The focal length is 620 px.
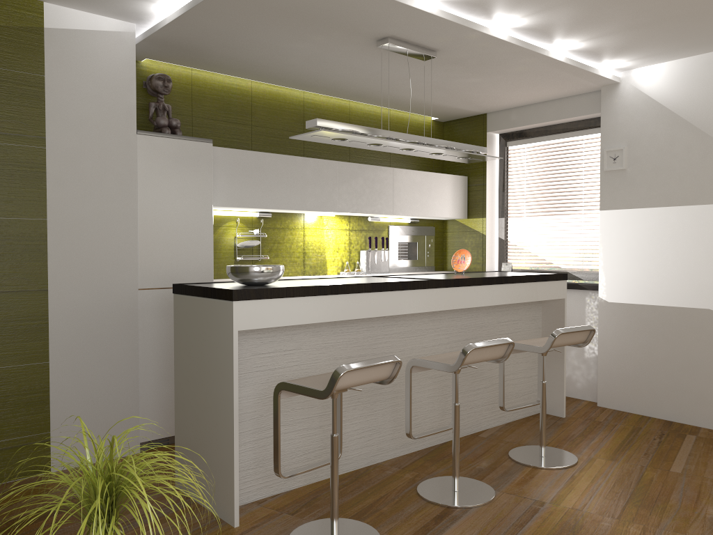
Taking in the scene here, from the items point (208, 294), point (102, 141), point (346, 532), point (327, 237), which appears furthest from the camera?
point (327, 237)

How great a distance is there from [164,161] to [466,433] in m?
2.79

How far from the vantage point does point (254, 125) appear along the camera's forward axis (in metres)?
5.05

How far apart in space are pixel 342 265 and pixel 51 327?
267 centimetres

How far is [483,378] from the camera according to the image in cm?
450

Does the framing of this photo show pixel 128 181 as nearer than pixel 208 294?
No

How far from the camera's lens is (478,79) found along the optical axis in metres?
4.91

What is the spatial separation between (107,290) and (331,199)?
2.01 metres

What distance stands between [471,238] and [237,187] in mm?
2703

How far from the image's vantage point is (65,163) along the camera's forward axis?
12.0ft

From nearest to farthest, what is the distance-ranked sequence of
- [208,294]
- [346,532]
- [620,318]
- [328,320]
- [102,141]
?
1. [346,532]
2. [208,294]
3. [328,320]
4. [102,141]
5. [620,318]

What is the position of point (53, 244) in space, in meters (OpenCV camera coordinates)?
(-1.78, -0.14, 3.63)

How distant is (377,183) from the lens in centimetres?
550

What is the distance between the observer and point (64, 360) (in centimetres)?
369

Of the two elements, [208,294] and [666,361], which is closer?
[208,294]

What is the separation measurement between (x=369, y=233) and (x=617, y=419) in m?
2.67

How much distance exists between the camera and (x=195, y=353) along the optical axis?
321 centimetres

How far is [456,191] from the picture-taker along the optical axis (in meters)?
6.21

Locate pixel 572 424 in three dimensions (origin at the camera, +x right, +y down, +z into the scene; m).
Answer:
(1.63, 1.18, 4.66)

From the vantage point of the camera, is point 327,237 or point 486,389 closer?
point 486,389

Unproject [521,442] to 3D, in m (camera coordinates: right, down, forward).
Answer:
(1.14, 1.20, 4.24)

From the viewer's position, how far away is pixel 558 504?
321 centimetres

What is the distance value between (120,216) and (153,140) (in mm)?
548
